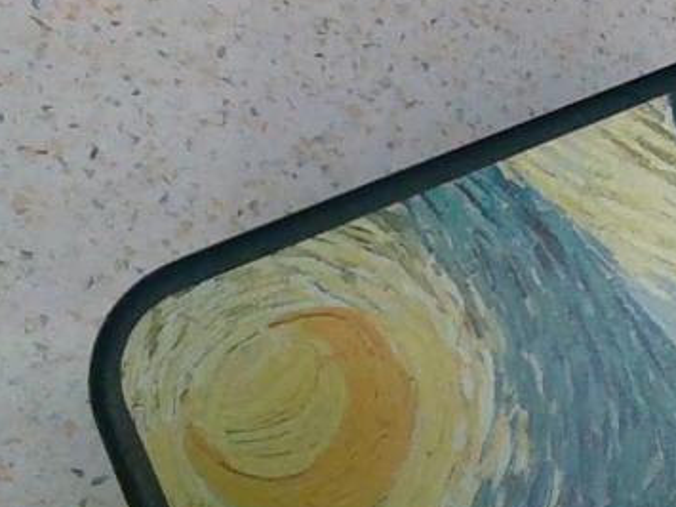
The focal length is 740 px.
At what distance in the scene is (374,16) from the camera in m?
0.21

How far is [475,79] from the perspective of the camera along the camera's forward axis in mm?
210

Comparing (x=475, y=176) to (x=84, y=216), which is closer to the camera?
(x=475, y=176)

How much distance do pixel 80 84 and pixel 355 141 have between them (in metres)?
0.07

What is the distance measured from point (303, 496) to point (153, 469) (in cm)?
1.7

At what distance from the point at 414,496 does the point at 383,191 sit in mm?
38

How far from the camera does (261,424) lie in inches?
3.42

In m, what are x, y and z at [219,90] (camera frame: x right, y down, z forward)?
(-0.029, -0.040, 0.190)

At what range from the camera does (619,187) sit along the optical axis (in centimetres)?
9.8

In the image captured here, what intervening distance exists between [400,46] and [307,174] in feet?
0.16

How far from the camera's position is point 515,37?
21.8 centimetres

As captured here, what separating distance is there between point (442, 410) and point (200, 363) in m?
0.03

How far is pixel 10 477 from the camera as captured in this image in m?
0.16

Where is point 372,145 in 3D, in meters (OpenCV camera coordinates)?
(0.009, -0.028, 0.197)

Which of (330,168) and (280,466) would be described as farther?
(330,168)

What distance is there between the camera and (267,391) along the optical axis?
0.09 meters

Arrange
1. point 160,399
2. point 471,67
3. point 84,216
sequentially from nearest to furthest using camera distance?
1. point 160,399
2. point 84,216
3. point 471,67

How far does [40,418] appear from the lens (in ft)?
0.53

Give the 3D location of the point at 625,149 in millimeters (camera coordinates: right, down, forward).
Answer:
(40, -14, 100)

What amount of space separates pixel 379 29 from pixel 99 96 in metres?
0.08

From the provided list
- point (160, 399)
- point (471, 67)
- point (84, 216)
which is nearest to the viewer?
point (160, 399)

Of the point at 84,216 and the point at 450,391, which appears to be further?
the point at 84,216

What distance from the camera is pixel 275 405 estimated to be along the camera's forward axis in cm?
8.7
